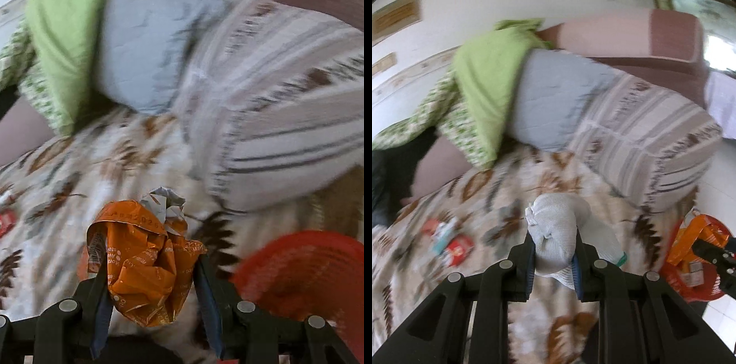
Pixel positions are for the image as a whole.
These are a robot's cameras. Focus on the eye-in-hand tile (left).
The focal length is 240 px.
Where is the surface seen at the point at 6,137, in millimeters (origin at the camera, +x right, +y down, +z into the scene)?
(-597, -164, 663)

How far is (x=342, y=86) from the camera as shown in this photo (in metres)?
0.20

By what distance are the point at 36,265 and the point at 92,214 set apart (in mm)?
123

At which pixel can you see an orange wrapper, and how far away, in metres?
(147, 258), 0.098 metres

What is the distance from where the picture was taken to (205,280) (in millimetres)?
95

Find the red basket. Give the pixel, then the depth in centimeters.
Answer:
(328,278), 26.3 centimeters

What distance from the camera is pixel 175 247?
0.11 meters

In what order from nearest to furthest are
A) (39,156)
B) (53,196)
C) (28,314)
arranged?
(28,314) < (53,196) < (39,156)

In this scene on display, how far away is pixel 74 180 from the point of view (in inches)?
18.27

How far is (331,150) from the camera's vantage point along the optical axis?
0.746ft

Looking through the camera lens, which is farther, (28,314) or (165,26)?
(165,26)

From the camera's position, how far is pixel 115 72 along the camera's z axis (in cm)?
58.8

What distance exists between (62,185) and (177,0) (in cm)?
47.5

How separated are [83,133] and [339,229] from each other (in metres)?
0.67

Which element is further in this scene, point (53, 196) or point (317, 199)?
point (53, 196)

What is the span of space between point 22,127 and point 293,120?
799mm

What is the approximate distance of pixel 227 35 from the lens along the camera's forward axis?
42.4 centimetres

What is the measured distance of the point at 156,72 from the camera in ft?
1.77

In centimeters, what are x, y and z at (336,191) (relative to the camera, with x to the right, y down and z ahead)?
(23.5, 1.0, 31.2)
